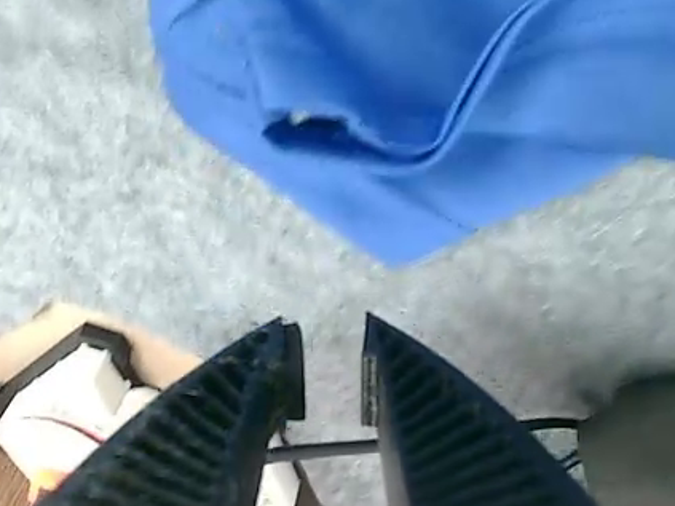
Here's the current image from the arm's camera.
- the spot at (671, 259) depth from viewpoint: 18.4 cm
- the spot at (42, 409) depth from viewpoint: 23.9 cm
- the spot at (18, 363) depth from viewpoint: 26.2 cm
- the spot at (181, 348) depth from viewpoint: 23.9 cm
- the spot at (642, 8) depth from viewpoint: 14.1 cm
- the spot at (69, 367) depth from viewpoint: 23.7 cm
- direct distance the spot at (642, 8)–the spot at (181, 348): 16.8 cm
